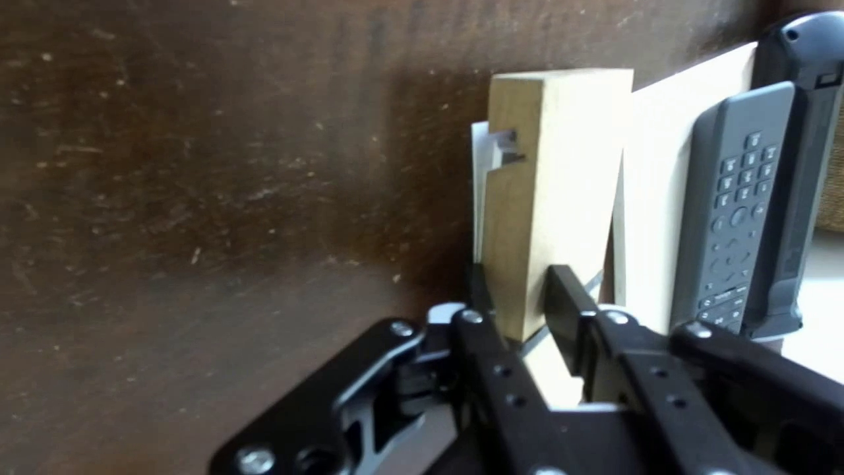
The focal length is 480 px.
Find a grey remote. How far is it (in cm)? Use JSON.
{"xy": [740, 129], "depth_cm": 22.9}
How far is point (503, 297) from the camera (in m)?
0.163
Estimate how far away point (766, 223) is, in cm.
28.1
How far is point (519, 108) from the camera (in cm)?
14.0
